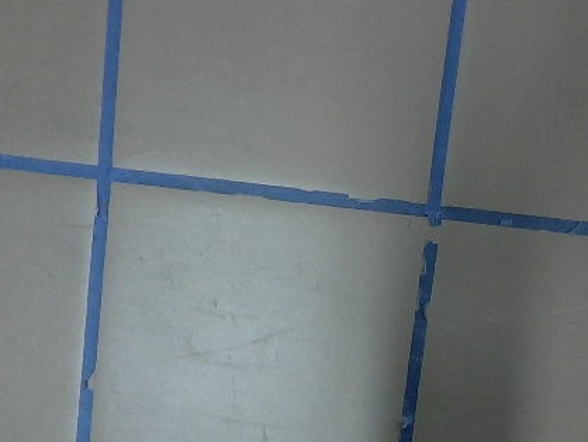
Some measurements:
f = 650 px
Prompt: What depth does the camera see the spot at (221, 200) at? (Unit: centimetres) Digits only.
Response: 48.3

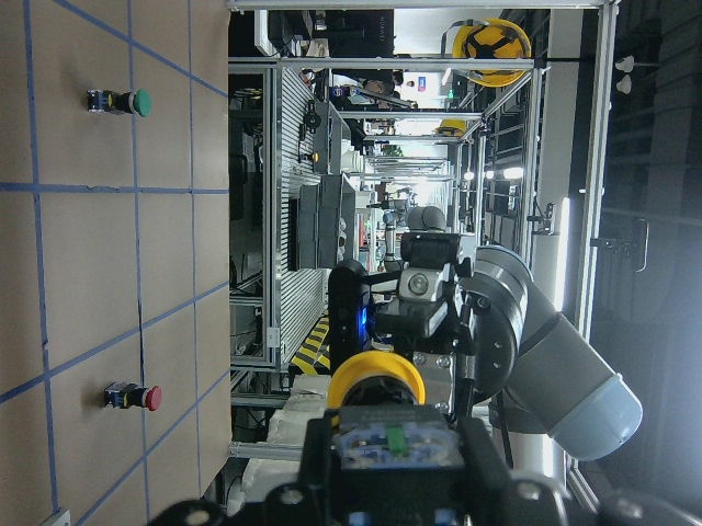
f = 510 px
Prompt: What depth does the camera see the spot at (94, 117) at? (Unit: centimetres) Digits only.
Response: 74.0

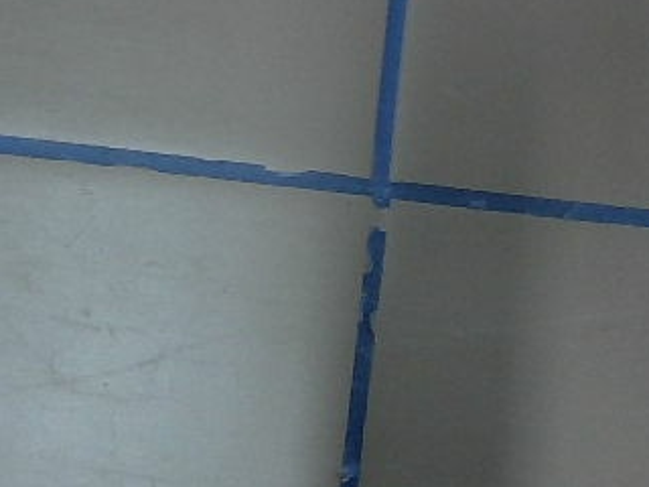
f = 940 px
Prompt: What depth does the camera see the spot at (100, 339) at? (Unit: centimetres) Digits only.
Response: 51.3

